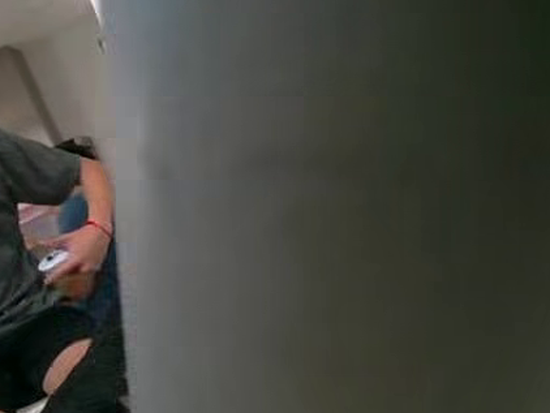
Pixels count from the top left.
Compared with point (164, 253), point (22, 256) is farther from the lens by 0.899 m.
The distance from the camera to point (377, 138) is 0.045 m.
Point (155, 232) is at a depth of 0.054 m.
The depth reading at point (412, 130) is 0.044 m.
